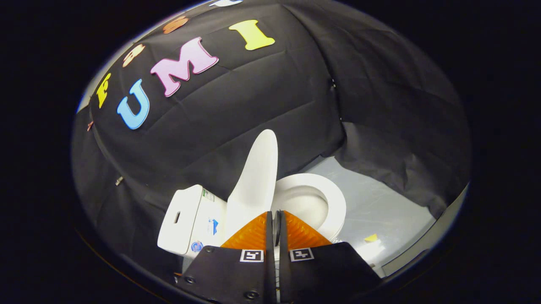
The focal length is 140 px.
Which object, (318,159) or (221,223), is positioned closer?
(221,223)

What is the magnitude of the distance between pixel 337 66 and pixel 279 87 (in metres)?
0.438

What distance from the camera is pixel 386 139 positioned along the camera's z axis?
26.73 inches

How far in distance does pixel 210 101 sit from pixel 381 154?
1.221 meters

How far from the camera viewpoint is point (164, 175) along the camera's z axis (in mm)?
810

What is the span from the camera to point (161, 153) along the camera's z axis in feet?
2.389

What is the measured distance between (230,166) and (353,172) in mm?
986

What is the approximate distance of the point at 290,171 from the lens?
114.0cm

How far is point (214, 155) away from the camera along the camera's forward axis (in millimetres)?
871

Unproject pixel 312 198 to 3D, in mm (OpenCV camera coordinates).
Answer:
(163, 218, 542)

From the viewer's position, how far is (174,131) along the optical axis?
2.272ft

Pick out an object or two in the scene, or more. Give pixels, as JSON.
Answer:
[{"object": "toilet lid", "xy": [255, 177]}, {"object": "small yellow scrap", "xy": [371, 238]}]

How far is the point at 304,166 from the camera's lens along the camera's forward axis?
50.77 inches

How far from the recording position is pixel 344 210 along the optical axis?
354 mm

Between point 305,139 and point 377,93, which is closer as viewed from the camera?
point 377,93

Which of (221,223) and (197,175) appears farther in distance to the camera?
(197,175)

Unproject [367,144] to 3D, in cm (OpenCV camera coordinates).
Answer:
(73.2, -8.9, 87.7)

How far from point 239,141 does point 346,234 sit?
1.003 metres
